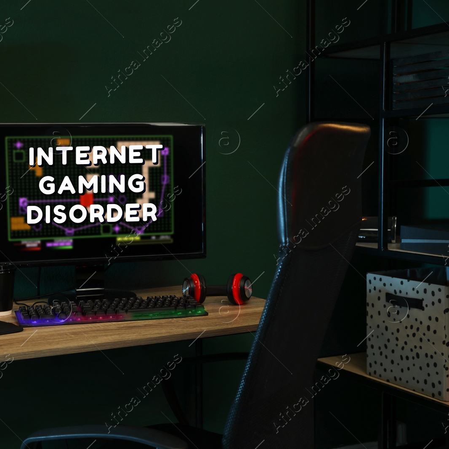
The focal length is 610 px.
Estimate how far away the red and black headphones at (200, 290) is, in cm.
185.4
